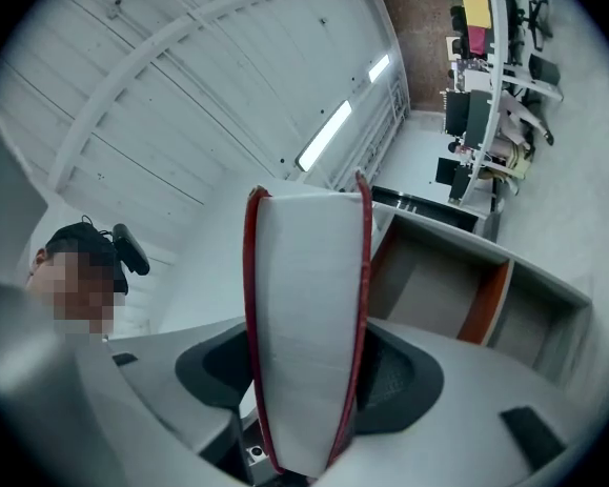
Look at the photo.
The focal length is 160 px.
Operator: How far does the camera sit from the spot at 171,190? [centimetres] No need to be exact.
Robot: 116
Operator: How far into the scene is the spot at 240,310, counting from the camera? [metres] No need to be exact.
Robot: 0.63
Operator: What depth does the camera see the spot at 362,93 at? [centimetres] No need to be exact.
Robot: 193
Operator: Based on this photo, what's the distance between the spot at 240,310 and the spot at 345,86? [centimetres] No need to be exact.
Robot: 309
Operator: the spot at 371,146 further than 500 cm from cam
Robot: No.
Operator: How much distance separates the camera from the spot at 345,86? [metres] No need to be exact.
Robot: 1.78
